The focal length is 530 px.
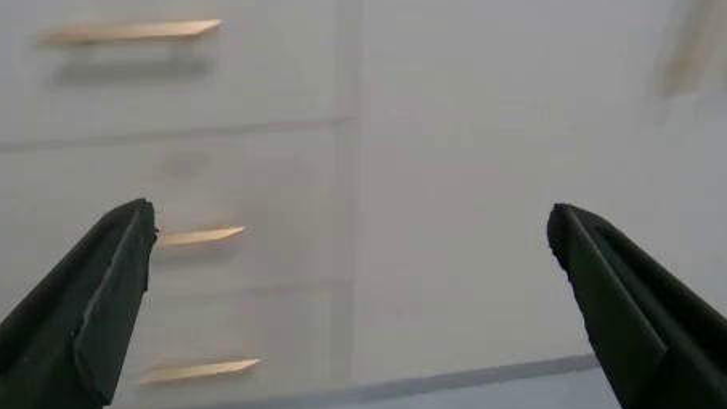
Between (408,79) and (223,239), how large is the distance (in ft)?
0.889

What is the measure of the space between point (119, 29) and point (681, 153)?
0.646 m

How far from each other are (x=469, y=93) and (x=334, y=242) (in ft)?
0.753

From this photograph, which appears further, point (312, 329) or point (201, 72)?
point (312, 329)

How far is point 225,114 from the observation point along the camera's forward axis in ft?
1.680

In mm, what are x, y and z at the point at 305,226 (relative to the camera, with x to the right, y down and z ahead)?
(-70, 27, 612)

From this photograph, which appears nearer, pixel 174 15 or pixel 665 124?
pixel 174 15

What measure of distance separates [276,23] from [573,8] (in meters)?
0.286

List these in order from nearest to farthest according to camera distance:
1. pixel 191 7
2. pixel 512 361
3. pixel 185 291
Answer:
pixel 191 7
pixel 185 291
pixel 512 361

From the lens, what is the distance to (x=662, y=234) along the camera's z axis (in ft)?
2.487

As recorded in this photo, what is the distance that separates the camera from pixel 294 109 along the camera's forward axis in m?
0.526

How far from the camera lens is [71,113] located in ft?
1.556

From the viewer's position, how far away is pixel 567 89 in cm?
58.1

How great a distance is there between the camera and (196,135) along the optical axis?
517 millimetres

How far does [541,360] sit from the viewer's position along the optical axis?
87.9cm

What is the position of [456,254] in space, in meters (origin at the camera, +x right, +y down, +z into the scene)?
(0.118, 0.065, 0.693)

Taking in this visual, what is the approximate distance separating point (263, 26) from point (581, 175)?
1.377 feet

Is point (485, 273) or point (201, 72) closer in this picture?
point (201, 72)

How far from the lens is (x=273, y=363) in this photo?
742 mm

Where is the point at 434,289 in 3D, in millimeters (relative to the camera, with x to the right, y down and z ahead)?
(93, 117, 722)

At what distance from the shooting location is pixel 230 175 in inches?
21.70

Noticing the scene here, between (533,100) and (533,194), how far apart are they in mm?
131

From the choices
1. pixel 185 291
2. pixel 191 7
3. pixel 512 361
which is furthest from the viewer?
pixel 512 361
